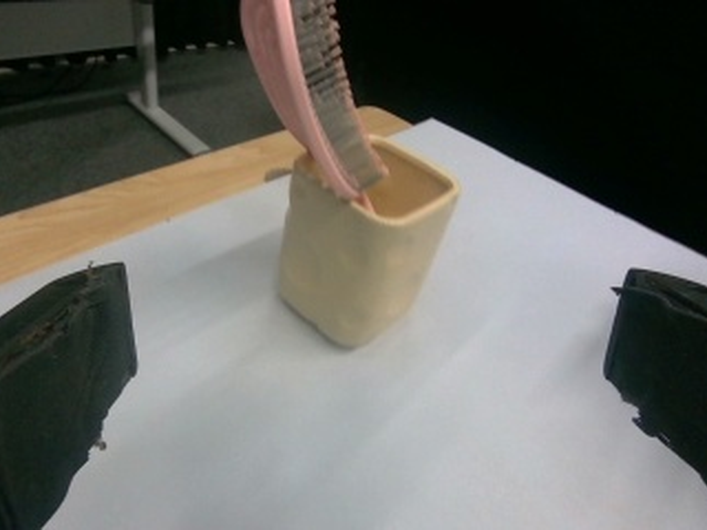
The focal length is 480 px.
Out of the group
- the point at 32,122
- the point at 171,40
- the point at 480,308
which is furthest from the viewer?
the point at 171,40

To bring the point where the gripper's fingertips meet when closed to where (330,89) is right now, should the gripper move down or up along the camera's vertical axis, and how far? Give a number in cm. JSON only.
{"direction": "up", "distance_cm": 8.8}

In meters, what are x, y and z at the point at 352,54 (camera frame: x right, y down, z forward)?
(-0.005, -0.634, 1.441)

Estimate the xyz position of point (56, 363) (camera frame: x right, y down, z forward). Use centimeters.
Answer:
(-4.1, 1.3, 6.3)

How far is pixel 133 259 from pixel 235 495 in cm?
18.8

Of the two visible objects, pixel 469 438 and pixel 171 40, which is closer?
pixel 469 438

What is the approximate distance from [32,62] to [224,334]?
2039 millimetres

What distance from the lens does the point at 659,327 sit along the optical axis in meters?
0.078

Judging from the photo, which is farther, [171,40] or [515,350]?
[171,40]

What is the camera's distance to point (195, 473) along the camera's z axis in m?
0.239

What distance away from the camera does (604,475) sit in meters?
0.293

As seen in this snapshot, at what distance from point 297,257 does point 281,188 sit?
0.164 meters

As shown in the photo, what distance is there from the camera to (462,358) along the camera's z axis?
1.110 feet

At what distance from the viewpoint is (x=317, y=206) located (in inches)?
10.58

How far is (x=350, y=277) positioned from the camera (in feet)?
0.908

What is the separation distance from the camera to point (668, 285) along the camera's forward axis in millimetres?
80

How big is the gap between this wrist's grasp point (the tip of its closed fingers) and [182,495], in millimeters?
180

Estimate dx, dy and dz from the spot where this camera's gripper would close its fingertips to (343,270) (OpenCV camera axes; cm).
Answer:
(-0.9, -0.4, 16.3)

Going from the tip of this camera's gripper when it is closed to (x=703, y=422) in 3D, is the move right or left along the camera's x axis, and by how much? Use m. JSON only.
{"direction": "right", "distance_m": 0.048}

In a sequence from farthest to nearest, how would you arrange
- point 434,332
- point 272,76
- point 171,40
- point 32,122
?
1. point 171,40
2. point 32,122
3. point 434,332
4. point 272,76

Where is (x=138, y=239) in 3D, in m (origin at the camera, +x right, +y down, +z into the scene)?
(-0.165, -0.019, 0.357)

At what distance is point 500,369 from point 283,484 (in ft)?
0.558

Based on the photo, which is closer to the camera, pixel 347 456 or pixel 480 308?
pixel 347 456

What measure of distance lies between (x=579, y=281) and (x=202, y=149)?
1384 millimetres

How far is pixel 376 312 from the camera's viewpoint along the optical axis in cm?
29.7

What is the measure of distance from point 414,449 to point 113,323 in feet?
0.771

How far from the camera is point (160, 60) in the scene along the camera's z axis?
2.086m
